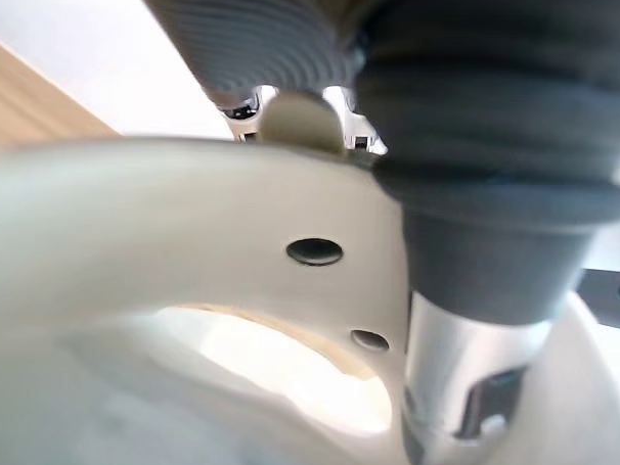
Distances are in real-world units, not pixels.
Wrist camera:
Measure how far the spot at (304, 436) and the spot at (593, 367) are from each other. Round it. Answer: about 10 cm
Depth of the spot at (165, 190) from the viewer? Round it. Answer: about 6 cm
How far does the spot at (277, 292) sit from the spot at (165, 190)? Round it. Answer: about 4 cm
Q: distance between the spot at (23, 85) and the spot at (55, 341)? Round it. Answer: about 9 cm
